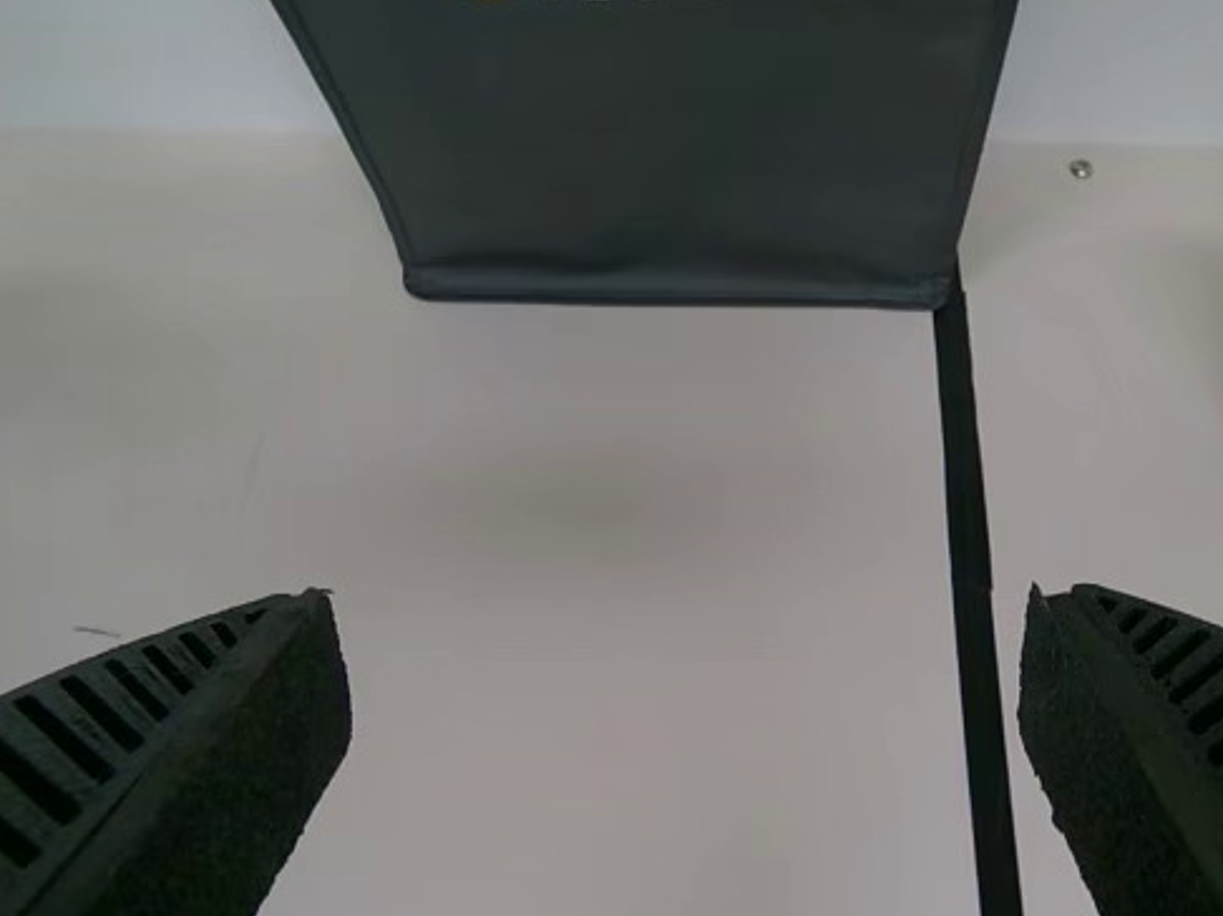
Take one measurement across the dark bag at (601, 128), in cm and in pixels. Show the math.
True size ≈ 28.8 cm
Edge pixels: (343, 128), (985, 128)
Size in pixels = 985 − 343 = 642 px
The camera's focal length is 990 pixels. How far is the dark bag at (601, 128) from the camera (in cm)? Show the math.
Depth = focal length × true size ÷ size in pixels = 990 × 28.8 ÷ 642 = 44.4 cm
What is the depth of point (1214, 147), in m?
0.595
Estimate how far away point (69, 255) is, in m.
0.547
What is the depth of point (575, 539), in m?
0.477
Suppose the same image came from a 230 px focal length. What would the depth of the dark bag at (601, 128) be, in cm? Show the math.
Depth = focal length × true size ÷ size in pixels = 230 × 28.8 ÷ 642 = 10.3 cm
